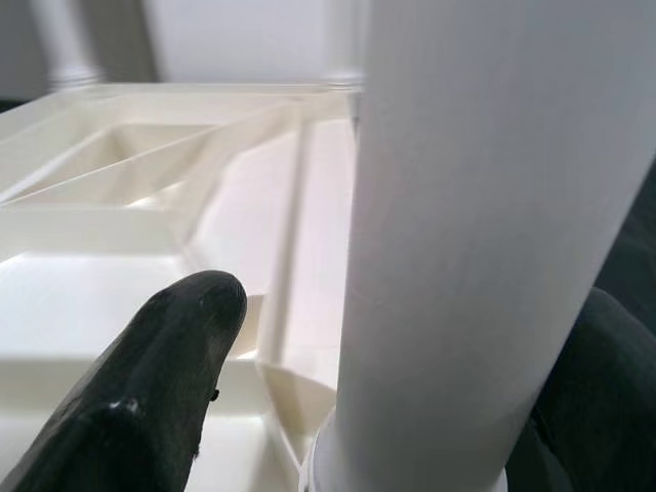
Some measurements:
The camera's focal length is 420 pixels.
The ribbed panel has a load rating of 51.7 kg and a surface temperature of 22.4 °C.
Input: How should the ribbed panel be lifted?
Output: By its edges, kept level
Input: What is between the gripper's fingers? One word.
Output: Post
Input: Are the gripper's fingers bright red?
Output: No, the gripper's fingers are black.
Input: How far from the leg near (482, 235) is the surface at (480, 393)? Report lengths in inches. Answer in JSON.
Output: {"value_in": 1.0}
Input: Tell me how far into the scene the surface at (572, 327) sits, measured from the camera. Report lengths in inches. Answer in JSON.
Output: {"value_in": 2.7}
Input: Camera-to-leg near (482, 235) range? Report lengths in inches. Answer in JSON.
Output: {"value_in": 2.0}
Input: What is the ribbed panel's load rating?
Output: The ribbed panel's load rating is 51.7 kg.
